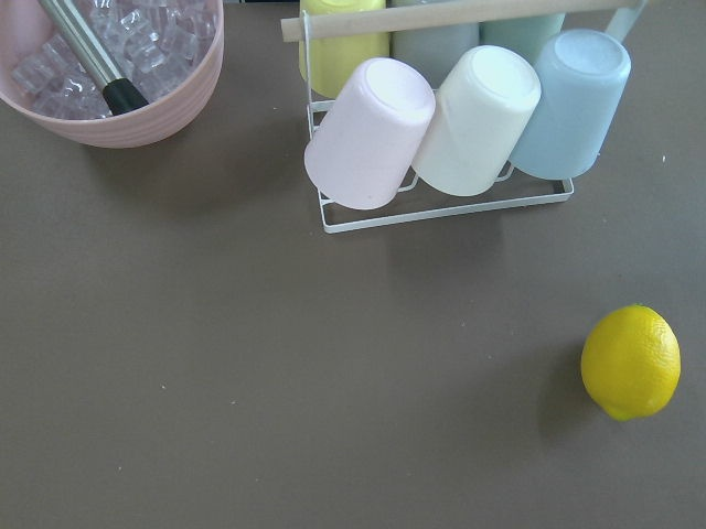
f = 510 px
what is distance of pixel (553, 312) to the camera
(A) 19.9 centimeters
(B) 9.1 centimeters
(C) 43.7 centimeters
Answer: C
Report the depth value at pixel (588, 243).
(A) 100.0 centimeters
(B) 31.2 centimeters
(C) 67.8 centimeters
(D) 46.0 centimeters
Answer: D
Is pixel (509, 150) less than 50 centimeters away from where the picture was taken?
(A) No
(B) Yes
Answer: B
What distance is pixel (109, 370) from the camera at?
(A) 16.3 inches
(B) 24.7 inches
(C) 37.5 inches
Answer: A
